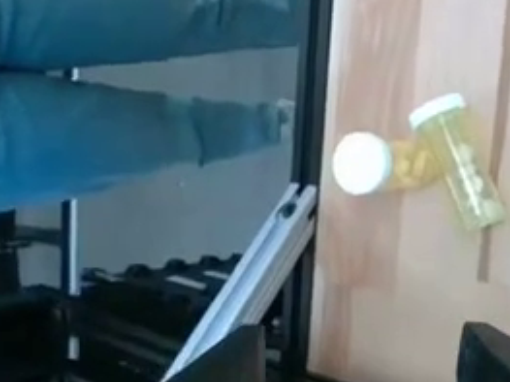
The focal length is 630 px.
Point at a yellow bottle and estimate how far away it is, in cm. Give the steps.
Pixel: (441, 117)
Edges: (433, 99), (480, 229)
Size in pixels = √((480 - 433)² + (229 - 99)²) = 138 px
True size ≈ 6.5 cm
Depth = focal length · true size / size in pixels = 630 · 6.5 / 138 = 29.7 cm
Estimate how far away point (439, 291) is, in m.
0.32
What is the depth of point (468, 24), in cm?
30.1
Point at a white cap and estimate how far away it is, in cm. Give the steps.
Pixel: (363, 152)
Edges: (362, 132), (362, 192)
Size in pixels = 192 - 132 = 60 px
True size ≈ 2.6 cm
Depth = focal length · true size / size in pixels = 630 · 2.6 / 60 = 27.3 cm
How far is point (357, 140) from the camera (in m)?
0.27
